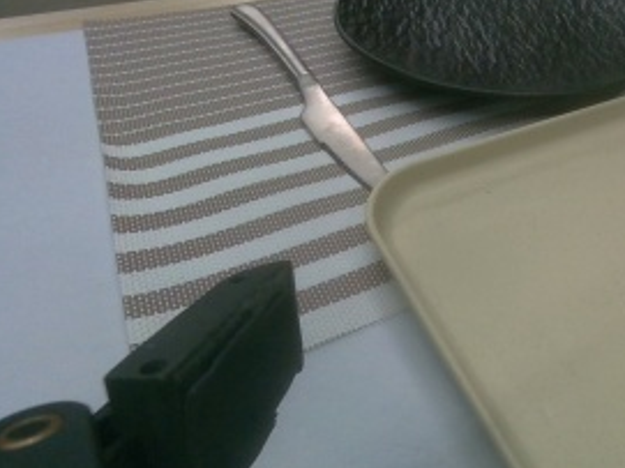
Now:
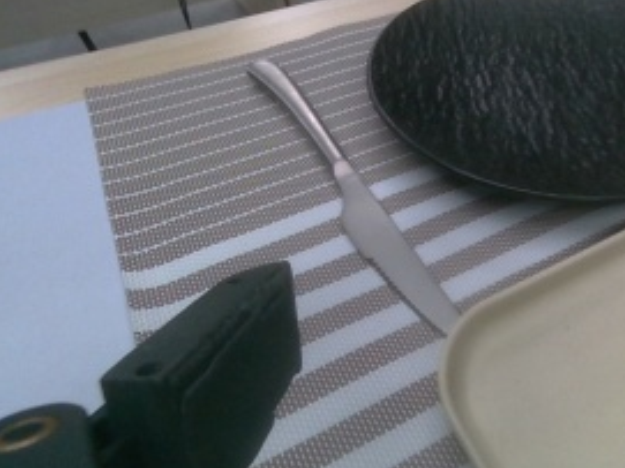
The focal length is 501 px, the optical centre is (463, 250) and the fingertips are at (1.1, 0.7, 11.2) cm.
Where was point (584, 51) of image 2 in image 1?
[532, 8]
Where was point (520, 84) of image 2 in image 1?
[472, 28]
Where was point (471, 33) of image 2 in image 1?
out of view
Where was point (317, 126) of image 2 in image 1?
[287, 52]
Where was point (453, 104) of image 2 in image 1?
[409, 39]
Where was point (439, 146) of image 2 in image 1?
[391, 59]
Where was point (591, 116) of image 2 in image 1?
[532, 52]
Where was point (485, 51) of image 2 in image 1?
[443, 5]
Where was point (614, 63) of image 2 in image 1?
[558, 16]
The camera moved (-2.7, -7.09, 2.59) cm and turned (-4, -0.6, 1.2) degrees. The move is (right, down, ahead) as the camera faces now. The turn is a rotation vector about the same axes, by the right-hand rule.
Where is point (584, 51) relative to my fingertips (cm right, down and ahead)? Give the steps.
Match in image 1: (532, 8)
Lens distortion: small
With the camera's turn undone = (532, 8) rotated by (4, 0.6, -1.2) degrees = (534, -39)
Parallax in y = -39 − 51 = -90 px
Pixels from centre = -39 − 250 = -289 px
Depth = (focal length × move down − pixels from centre × move ahead) / parallax = (501 × (-7.09) − (-289) × 2.59) / (-90) = (-3552.09 − (-748.51)) / (-90) = -2803.58 / (-90) = 31.2 cm
Right of the camera = (x − centre x) × depth / focal length = (584 − 463) × 31.2 / 501 = 7.5 cm
Down from the camera = (y − centre y) × depth / focal length = (51 − 250) × 31.2 / 501 = -12.4 cm
From the fingertips = (right, down, depth) − fingertips = (7.5, -12.4, 31.2) − (1.1, 0.7, 11.2) = (6.4, -13.1, 20.0) cm
Is that point where the fingertips would close? no
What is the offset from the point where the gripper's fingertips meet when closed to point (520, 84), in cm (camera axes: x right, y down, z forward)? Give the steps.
Match in image 1: (472, 28)
Lens distortion: small
With the camera's turn undone = (472, 28) rotated by (4, 0.6, -1.2) degrees = (472, -16)
Parallax in y = -16 − 84 = -100 px
Pixels from centre = -16 − 250 = -266 px
Depth = (focal length × move down − pixels from centre × move ahead) / parallax = (501 × (-7.09) − (-266) × 2.59) / (-100) = (-3552.09 − (-688.94)) / (-100) = -2863.15 / (-100) = 28.6 cm
Right of the camera = (x − centre x) × depth / focal length = (520 − 463) × 28.6 / 501 = 3.3 cm
Down from the camera = (y − centre y) × depth / focal length = (84 − 250) × 28.6 / 501 = -9.5 cm
From the fingertips = (right, down, depth) − fingertips = (3.3, -9.5, 28.6) − (1.1, 0.7, 11.2) = (2.2, -10.2, 17.4) cm
Is that point where the fingertips would close? no
